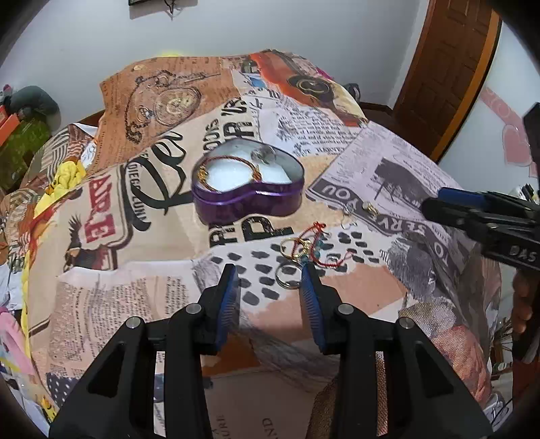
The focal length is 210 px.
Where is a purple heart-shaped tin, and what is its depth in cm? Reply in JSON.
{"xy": [248, 187], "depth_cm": 16.3}
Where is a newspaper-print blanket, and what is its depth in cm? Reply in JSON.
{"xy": [162, 290], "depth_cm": 13.2}
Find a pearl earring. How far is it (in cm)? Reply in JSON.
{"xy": [368, 207], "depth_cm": 19.9}
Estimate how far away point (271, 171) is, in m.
0.195
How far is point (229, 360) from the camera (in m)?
0.098
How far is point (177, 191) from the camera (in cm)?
21.4
